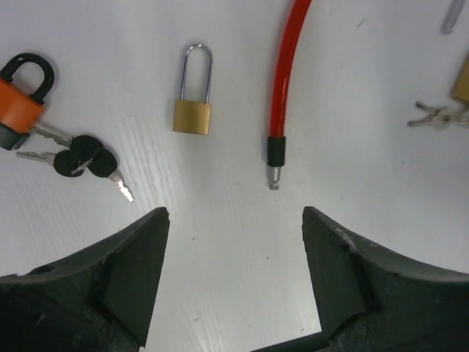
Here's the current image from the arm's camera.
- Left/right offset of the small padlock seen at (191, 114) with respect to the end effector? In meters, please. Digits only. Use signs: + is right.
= -0.036
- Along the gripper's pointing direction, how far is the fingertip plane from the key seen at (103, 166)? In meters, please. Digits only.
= 0.078
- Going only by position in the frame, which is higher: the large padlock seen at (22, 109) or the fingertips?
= The large padlock seen at (22, 109)
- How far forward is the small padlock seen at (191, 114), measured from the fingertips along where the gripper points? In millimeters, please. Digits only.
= 109
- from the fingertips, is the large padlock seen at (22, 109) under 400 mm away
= Yes
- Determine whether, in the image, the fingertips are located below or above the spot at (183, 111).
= Below
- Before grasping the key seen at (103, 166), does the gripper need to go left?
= Yes
